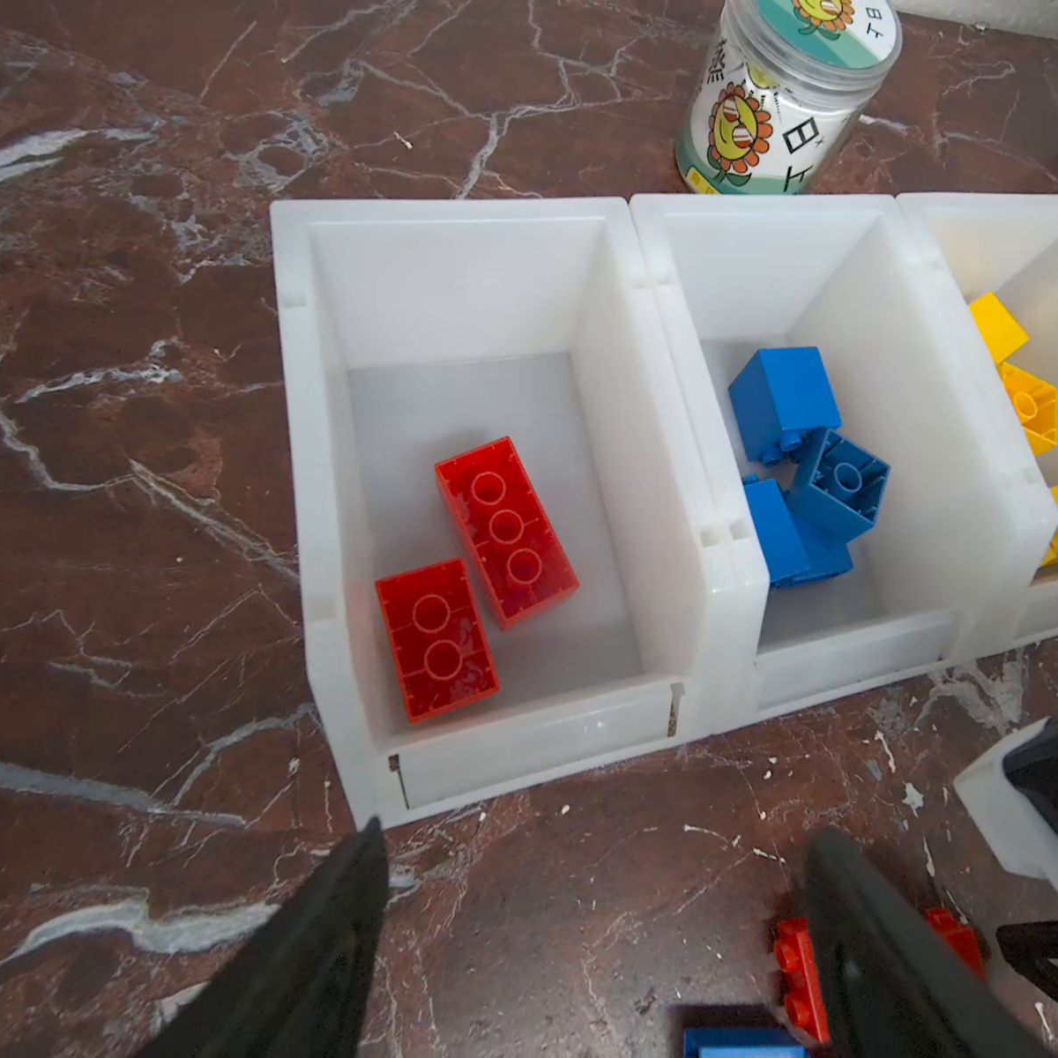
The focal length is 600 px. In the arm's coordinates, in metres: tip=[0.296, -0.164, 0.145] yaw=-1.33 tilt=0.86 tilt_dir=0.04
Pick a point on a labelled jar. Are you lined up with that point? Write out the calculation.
Labelled jar: at (800, 63)
Going straight down, the gripper lands at: (504, 818)
Gap right in the picture ≈ 0.108 m
Gap up in the picture ≈ 0.284 m
Picture right, in the arm's axes = (cos(yaw), sin(yaw)) = (cos(-1.33), sin(-1.33)) = (0.238, -0.971)
Picture up, in the arm's axes = (-sin(yaw), cos(yaw)) = (0.971, 0.238)
Move = gap right × picture right + gap up × picture up = 0.108 × (0.238, -0.971) + 0.284 × (0.971, 0.238) = (0.301, -0.037) m
New position = tip + move = (0.296, -0.164) + (0.301, -0.037) = (0.597, -0.201) m
Distance to move = √(0.301² + (-0.037)²) = 0.303 m
Lined up (within 0.02 m)? 0.303 ≥ 0.02, so no
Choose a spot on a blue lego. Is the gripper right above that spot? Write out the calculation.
Blue lego: at (782, 387)
Going straight down, the gripper lands at: (504, 818)
Gap right in the picture ≈ 0.111 m
Gap up in the picture ≈ 0.162 m
Picture right, in the arm's axes = (cos(yaw), sin(yaw)) = (cos(-1.33), sin(-1.33)) = (0.238, -0.971)
Picture up, in the arm's axes = (-sin(yaw), cos(yaw)) = (0.971, 0.238)
Move = gap right × picture right + gap up × picture up = 0.111 × (0.238, -0.971) + 0.162 × (0.971, 0.238) = (0.184, -0.069) m
New position = tip + move = (0.296, -0.164) + (0.184, -0.069) = (0.480, -0.233) m
Distance to move = √(0.184² + (-0.069)²) = 0.197 m
Lined up (within 0.02 m)? 0.197 ≥ 0.02, so no
